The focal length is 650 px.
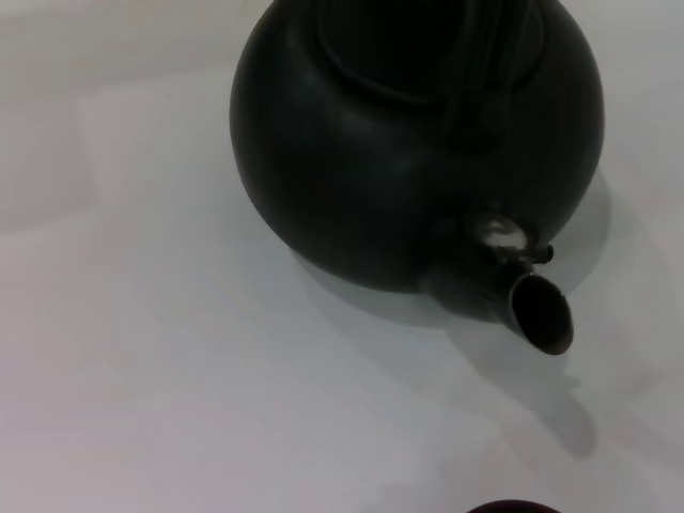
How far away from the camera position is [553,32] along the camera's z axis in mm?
193

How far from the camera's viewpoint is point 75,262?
0.242 metres

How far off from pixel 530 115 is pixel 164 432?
14.8 centimetres

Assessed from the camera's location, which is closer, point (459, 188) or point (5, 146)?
point (459, 188)

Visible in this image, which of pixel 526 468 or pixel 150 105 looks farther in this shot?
pixel 150 105

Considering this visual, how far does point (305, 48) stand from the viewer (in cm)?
18.4

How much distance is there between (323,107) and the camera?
0.596 ft

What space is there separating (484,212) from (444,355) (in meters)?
0.070

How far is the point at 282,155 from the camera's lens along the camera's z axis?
0.190 metres

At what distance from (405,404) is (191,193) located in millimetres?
119

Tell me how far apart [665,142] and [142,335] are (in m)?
0.223

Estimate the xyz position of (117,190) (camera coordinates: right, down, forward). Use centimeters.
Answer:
(-9.3, -2.7, 26.0)

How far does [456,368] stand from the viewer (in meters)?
0.222

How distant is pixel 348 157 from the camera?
0.592 ft

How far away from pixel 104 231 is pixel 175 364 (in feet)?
0.213

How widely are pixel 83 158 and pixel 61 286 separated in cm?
6.0

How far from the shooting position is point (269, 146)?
19.2 cm

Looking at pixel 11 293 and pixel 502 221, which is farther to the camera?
pixel 11 293

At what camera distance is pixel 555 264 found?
244mm

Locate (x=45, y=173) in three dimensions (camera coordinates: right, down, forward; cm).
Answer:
(-12.3, -3.4, 26.4)

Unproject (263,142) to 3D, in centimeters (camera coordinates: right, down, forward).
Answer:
(-2.6, -3.5, 19.4)
